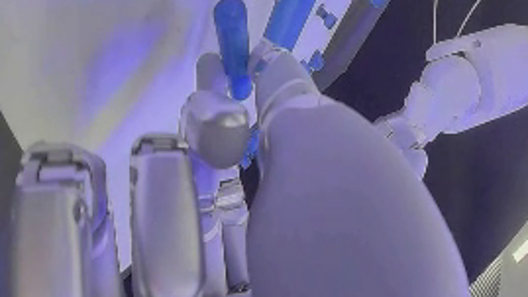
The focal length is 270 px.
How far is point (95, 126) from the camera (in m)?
0.120
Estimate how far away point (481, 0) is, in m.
0.515
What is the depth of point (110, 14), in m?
0.090
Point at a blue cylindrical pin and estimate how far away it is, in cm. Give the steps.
Position in the image: (287, 20)
Edges: (276, 0), (308, 15)
Span in the image = sqrt((308 - 276)**2 + (15 - 0)**2) = 35 px
True span ~ 2.1 cm
Depth = focal length * true span / span in the image = 270 * 2.1 / 35 = 16.2 cm
